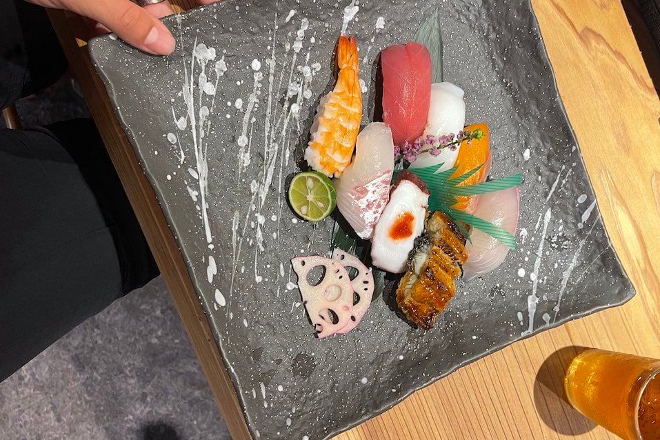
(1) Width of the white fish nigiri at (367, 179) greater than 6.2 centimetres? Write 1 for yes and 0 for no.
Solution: 0
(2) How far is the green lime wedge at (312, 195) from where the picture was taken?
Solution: 44.2 centimetres or so.
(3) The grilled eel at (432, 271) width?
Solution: Around 3.2 centimetres across.
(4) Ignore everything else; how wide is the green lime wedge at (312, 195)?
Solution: I'd say 3.4 centimetres.
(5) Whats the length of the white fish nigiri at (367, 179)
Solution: around 7.4 centimetres
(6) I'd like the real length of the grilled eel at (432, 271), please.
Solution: around 7.3 centimetres
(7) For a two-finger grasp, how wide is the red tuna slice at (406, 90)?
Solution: 3.2 centimetres wide.
